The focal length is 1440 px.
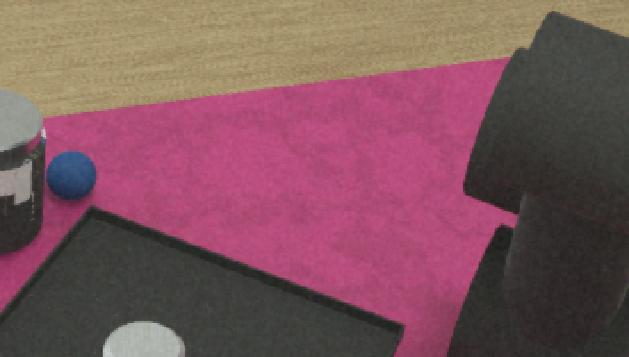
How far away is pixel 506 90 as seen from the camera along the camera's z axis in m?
0.912

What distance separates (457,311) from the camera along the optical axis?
3.962ft

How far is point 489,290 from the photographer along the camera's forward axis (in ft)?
3.173

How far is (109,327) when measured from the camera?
113.4 centimetres

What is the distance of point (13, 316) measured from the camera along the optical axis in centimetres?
112.8

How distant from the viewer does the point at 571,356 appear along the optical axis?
0.954m

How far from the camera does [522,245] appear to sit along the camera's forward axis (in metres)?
0.906

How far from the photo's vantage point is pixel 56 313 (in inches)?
44.79
